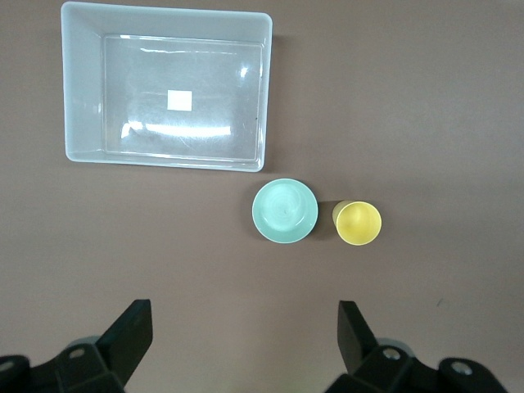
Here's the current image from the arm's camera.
(1) I'm about to grab the mint-green bowl at pixel (284, 204). How wide is it?
(A) 3 in
(B) 5 in
Solution: B
(2) How far away from the viewer does the mint-green bowl at pixel (284, 204) sit?
(A) 24 in
(B) 35 in
(C) 74 in
(D) 51 in
Solution: A
(3) What depth does the camera see the white sticker at pixel (178, 100) at?
(A) 23 in
(B) 73 in
(C) 13 in
(D) 41 in
Solution: A
